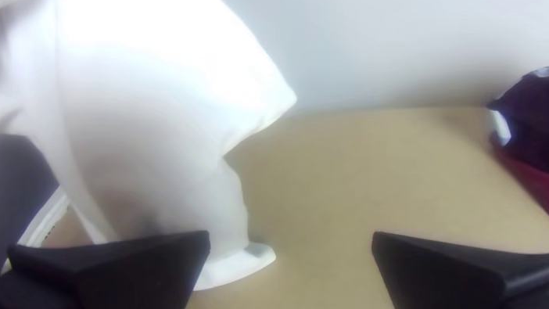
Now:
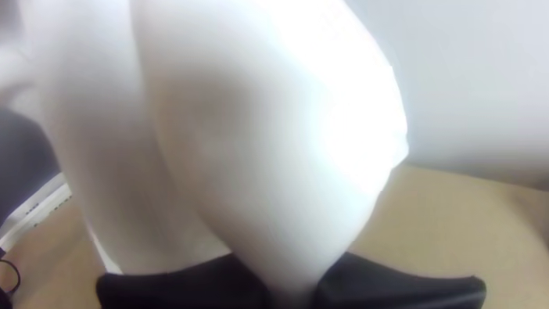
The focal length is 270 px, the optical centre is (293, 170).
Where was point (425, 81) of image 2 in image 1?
[344, 33]
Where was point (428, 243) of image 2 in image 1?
[364, 168]
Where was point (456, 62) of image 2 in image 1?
[368, 10]
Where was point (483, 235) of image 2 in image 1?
[416, 152]
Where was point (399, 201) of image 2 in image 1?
[334, 140]
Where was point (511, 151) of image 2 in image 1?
[442, 78]
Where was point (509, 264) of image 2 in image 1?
[446, 171]
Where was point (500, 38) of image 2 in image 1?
out of view
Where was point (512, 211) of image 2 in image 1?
[445, 128]
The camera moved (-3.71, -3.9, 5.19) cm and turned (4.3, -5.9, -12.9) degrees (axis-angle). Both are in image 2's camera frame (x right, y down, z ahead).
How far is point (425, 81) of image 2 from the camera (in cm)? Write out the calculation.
In image 1: (344, 33)
Lens distortion: too large to triangulate
Depth ≈ 43.3 cm
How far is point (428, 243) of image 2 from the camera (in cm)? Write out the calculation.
In image 1: (364, 168)
Lens distortion: too large to triangulate
Depth ≈ 28.1 cm
